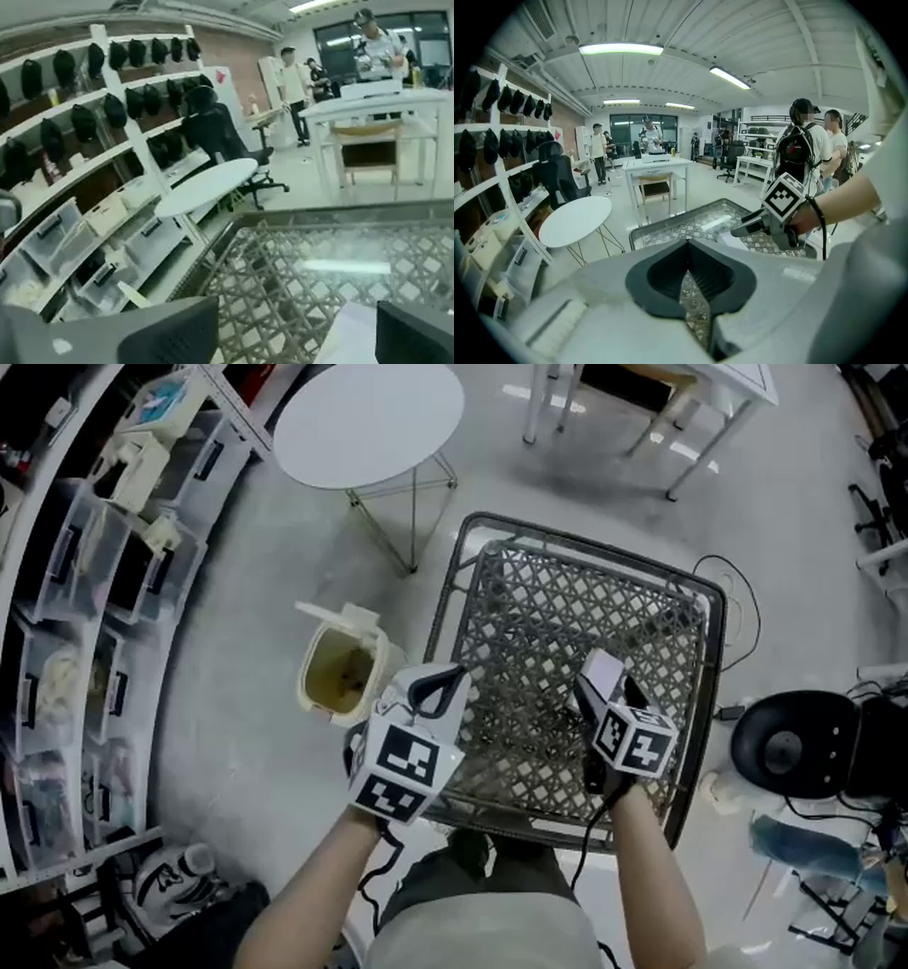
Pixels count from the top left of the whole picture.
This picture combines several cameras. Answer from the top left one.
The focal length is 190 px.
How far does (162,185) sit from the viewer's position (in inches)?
64.08

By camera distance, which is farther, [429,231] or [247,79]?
[247,79]

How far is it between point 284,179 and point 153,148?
1359 millimetres

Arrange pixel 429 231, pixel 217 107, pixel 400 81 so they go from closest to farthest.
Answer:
pixel 429 231 → pixel 400 81 → pixel 217 107

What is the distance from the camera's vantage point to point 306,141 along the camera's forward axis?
10.085 ft

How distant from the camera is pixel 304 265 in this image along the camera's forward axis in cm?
26.2

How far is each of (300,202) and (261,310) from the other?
1.440 m

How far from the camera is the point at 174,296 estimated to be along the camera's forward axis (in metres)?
0.336

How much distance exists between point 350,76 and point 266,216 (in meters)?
4.988

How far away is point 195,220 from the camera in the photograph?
1833 millimetres

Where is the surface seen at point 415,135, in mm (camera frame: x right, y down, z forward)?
(918, -290, 636)

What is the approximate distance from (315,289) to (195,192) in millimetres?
665

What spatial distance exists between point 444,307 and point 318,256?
0.197 metres

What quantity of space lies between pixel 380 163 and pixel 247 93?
326.4cm

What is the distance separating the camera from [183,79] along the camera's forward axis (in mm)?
1797

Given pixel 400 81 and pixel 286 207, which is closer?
pixel 400 81

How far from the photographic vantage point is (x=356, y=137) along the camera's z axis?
2.753 feet

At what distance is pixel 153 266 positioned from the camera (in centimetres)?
141.8

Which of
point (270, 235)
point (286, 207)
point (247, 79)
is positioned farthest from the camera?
point (247, 79)

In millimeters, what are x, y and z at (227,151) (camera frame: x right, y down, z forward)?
(1, -257, 1633)

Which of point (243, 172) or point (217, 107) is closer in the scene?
point (243, 172)

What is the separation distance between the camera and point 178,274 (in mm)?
1470

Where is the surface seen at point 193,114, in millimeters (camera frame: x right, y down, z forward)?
(-272, -517, 1523)
